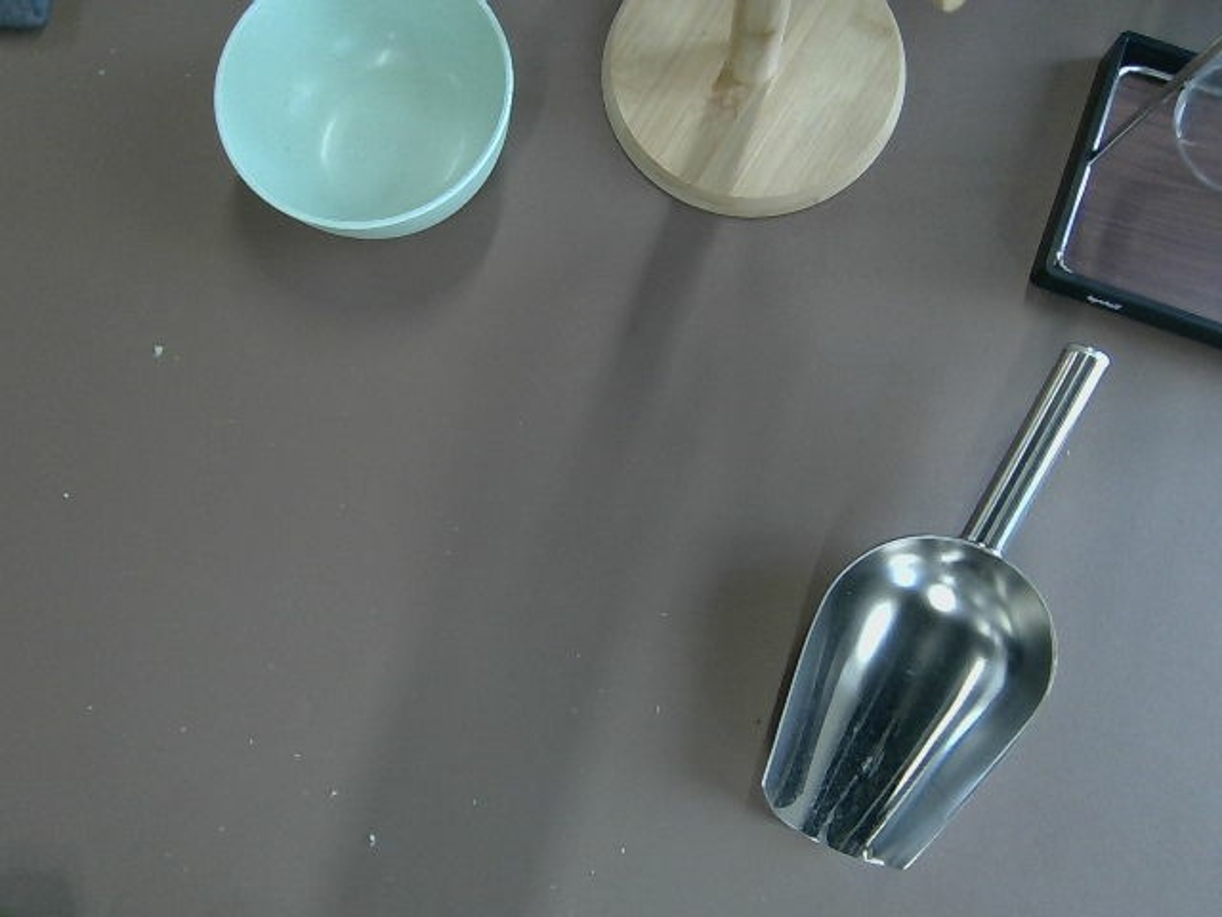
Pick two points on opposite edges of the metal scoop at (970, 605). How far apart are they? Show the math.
Real size ≈ 8.1 cm
Edges: (882, 545), (1052, 662)
Apparent size = sqrt((1052 - 882)^2 + (662 - 545)^2) = 206 px
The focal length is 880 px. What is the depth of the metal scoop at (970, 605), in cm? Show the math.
Distance from the camera = focal length * real size / apparent size = 880 * 8.1 / 206 = 34.6 cm
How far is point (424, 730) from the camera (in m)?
0.405
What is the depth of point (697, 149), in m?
0.430
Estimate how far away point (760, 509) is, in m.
0.413
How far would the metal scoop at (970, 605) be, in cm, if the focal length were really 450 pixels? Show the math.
Distance from the camera = focal length * real size / apparent size = 450 * 8.1 / 206 = 17.7 cm
